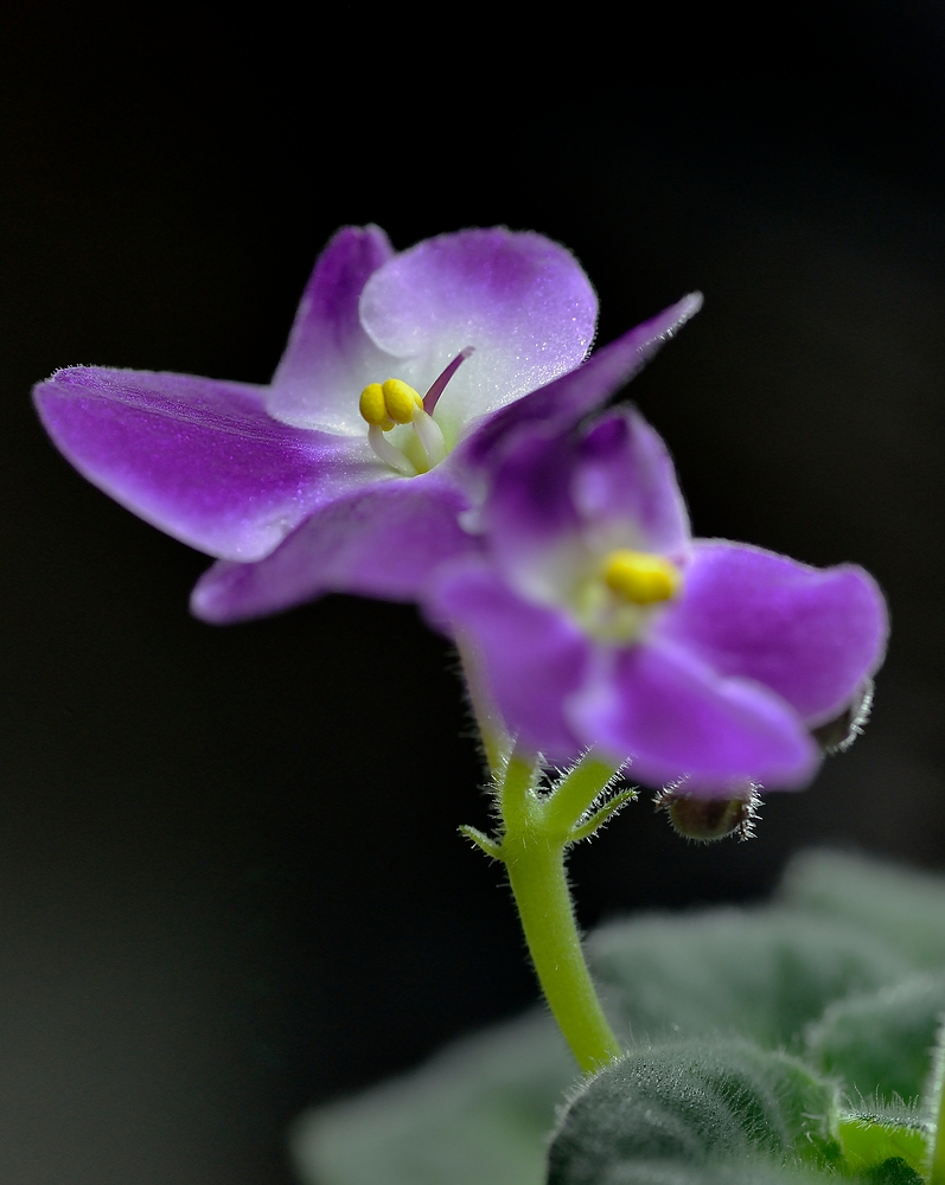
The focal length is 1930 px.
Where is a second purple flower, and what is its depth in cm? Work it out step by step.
Position in the image: (650, 620)
Opposite edges: (483, 527), (835, 716)
Size in pixels = sqrt((835 - 483)**2 + (716 - 527)**2) = 400 px
Real size ~ 1.8 cm
Depth = focal length * real size / size in pixels = 1930 * 1.8 / 400 = 8.7 cm
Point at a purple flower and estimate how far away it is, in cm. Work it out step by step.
Position in the image: (353, 416)
Opposite edges: (135, 511), (690, 298)
Size in pixels = sqrt((690 - 135)**2 + (511 - 298)**2) = 594 px
Real size ~ 3.3 cm
Depth = focal length * real size / size in pixels = 1930 * 3.3 / 594 = 10.7 cm
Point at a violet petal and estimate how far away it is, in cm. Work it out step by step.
Position in the image: (198, 456)
Opposite edges: (37, 407), (385, 475)
Size in pixels = sqrt((385 - 37)**2 + (475 - 407)**2) = 355 px
Real size ~ 1.8 cm
Depth = focal length * real size / size in pixels = 1930 * 1.8 / 355 = 9.8 cm
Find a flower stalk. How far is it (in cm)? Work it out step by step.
Position in the image: (546, 871)
Opposite edges: (467, 651), (592, 1070)
Size in pixels = sqrt((592 - 467)**2 + (1070 - 651)**2) = 437 px
Real size ~ 2.4 cm
Depth = focal length * real size / size in pixels = 1930 * 2.4 / 437 = 10.6 cm
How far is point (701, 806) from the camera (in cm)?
10.6
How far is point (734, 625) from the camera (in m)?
0.087
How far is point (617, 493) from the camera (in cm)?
8.7
